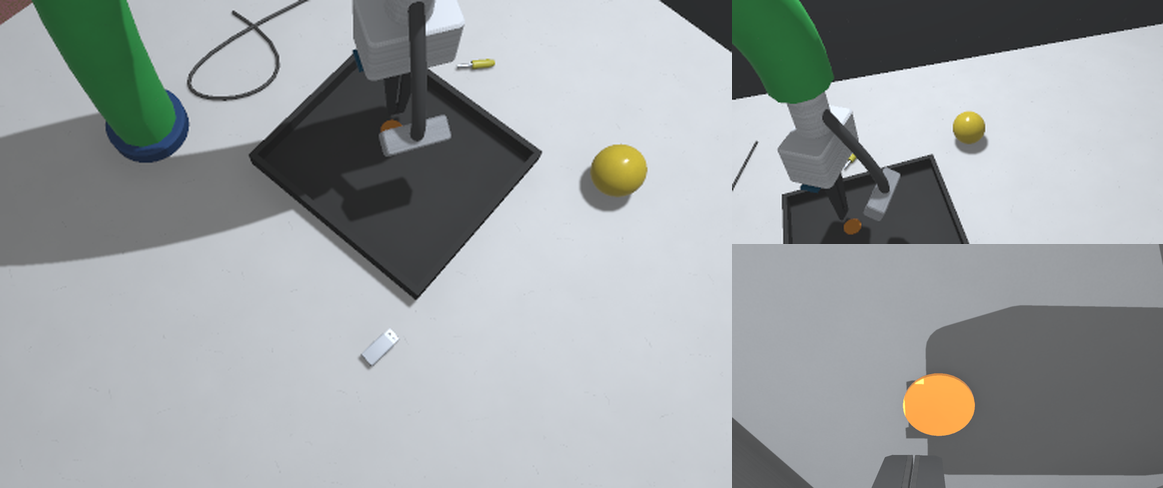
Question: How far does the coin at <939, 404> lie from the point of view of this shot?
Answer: 0.101 meters

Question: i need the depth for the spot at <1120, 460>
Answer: 0.116 meters

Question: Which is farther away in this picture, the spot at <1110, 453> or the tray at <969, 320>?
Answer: the spot at <1110, 453>

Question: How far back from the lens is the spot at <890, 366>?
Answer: 0.096 meters

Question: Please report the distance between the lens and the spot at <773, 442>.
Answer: 0.110 meters

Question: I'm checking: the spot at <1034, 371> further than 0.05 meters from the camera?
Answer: yes

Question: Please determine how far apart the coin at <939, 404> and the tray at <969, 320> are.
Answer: 0.032 meters

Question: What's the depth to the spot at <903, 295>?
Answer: 0.086 meters

